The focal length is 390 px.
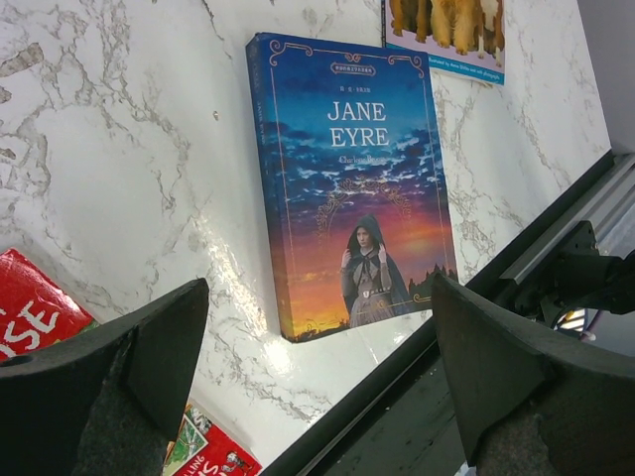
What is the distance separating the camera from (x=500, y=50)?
0.398 metres

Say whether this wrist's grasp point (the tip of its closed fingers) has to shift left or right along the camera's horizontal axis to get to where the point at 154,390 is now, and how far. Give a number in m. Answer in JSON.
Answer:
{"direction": "left", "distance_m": 0.042}

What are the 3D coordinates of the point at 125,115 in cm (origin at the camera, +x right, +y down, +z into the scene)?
(-11.9, -7.5, 23.3)

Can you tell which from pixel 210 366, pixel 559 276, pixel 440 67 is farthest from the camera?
pixel 559 276

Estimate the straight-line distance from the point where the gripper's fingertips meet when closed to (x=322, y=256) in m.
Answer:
0.127

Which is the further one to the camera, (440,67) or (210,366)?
(440,67)

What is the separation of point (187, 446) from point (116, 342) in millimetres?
181

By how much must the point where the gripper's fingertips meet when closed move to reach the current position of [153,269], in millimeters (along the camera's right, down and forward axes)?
(-104, 0, 92)

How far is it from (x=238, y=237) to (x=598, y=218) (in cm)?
52.5

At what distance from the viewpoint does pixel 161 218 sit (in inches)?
9.60

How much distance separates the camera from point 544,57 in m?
0.475

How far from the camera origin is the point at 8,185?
20.4 cm

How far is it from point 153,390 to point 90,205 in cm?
16.4

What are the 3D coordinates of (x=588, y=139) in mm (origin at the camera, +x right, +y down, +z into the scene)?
(369, -139, 534)

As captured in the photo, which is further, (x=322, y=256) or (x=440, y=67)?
(x=440, y=67)

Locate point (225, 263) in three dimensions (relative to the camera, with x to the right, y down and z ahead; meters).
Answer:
(-0.067, 0.016, 0.266)

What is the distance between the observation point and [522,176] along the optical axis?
0.450m

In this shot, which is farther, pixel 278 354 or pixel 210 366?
pixel 278 354

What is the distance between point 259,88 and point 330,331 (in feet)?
0.574

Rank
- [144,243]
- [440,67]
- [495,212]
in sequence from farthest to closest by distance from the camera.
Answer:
[495,212], [440,67], [144,243]

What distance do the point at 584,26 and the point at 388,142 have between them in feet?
1.523

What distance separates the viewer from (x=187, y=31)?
252mm

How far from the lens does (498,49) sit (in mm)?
396

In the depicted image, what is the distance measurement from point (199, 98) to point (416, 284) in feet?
0.689

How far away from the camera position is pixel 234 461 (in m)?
0.245

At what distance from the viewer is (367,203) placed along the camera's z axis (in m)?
0.293

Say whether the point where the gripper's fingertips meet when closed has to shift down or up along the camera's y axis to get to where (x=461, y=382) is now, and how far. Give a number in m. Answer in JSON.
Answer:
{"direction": "down", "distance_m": 0.025}
